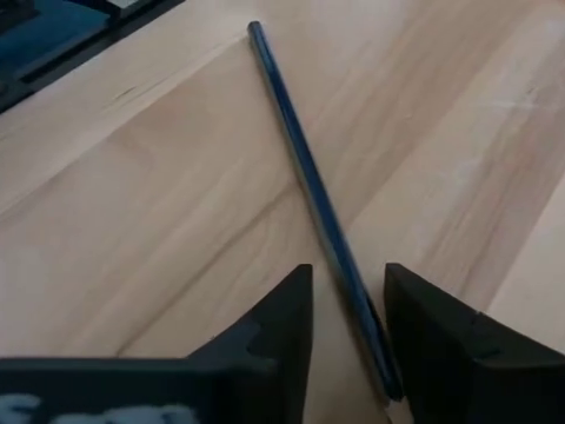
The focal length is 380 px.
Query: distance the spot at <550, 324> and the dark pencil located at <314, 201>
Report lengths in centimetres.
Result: Roughly 6.7 centimetres.
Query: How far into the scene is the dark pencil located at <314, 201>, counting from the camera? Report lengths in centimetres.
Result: 10.7 centimetres or so.
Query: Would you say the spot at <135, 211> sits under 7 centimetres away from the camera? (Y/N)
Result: N.
